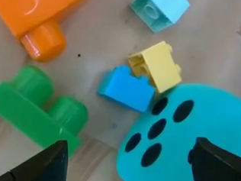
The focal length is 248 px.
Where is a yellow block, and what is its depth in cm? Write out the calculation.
Location: (156, 63)
Opposite edges: (146, 48), (166, 90)
Span in pixels = √((166 − 146)² + (90 − 48)²) = 47 px
True span ≈ 3.2 cm
Depth = focal length × true span / span in pixels = 248 × 3.2 / 47 = 16.9 cm
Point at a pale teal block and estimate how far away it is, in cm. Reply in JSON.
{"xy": [160, 1], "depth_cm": 16.8}
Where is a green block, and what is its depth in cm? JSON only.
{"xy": [37, 109], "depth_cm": 15.4}
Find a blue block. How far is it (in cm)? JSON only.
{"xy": [126, 88], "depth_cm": 16.6}
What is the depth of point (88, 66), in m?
0.191
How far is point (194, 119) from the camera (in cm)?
13.8
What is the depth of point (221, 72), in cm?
21.9
